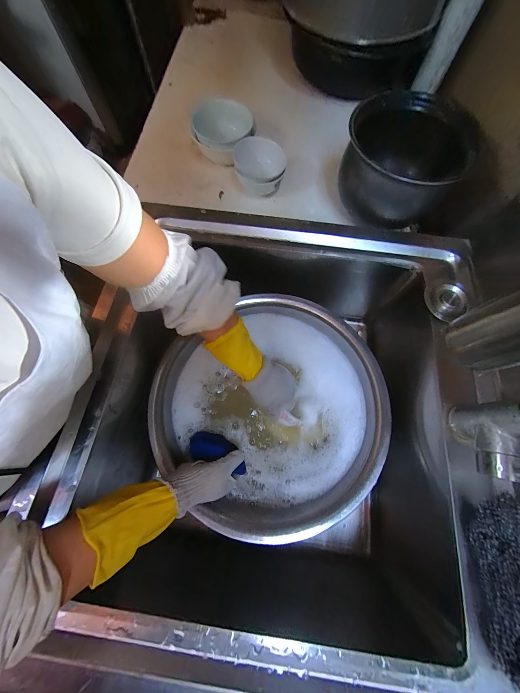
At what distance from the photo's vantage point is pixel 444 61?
70.4cm

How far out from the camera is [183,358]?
52.0 centimetres

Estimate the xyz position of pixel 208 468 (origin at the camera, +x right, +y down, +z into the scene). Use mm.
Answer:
(-80, 190, 376)

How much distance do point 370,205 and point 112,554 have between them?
2.189 feet

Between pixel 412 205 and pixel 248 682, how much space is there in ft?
2.343

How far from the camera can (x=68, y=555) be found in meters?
0.245

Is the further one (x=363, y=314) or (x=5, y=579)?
(x=363, y=314)

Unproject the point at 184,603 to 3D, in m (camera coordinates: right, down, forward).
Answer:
(-0.094, 0.321, 0.300)

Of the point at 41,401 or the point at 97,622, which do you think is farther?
the point at 97,622

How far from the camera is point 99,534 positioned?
26.3 centimetres

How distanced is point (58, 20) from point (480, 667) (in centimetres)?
230.4

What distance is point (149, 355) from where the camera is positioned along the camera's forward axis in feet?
1.883

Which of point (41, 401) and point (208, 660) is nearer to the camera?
point (41, 401)

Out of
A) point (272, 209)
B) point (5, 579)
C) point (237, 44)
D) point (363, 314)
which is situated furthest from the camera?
point (237, 44)

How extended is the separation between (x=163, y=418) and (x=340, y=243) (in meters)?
0.489

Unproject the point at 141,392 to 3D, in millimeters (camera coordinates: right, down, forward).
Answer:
(-283, 110, 575)

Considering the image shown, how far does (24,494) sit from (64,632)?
160 mm

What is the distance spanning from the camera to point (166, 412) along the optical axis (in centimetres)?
48.2

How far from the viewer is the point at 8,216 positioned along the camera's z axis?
0.148 metres

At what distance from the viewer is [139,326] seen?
552mm

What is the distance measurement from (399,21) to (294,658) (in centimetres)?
132.6

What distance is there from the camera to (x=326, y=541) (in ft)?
1.697

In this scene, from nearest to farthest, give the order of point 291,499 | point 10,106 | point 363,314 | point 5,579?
1. point 10,106
2. point 5,579
3. point 291,499
4. point 363,314
